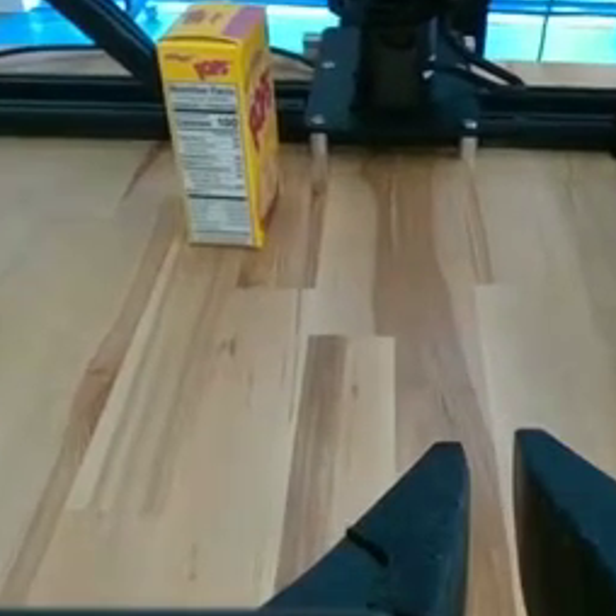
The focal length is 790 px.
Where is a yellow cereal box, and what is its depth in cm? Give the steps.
Position in the image: (214, 47)
Endpoints: (209, 2), (232, 244)
Span in pixels = √((232 − 209)² + (244 − 2)²) = 243 px
True span ≈ 13.3 cm
Depth = focal length × true span / span in pixels = 790 × 13.3 / 243 = 43.2 cm
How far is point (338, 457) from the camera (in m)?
0.341
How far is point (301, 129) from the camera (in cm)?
57.3
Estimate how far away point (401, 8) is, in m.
0.524
